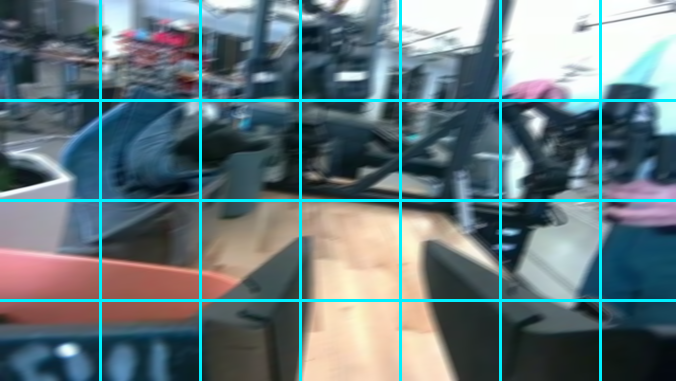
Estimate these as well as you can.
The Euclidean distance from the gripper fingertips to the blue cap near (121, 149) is 389 mm.
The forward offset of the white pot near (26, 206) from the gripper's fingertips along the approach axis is 167 mm.
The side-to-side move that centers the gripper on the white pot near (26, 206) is 276 mm left.
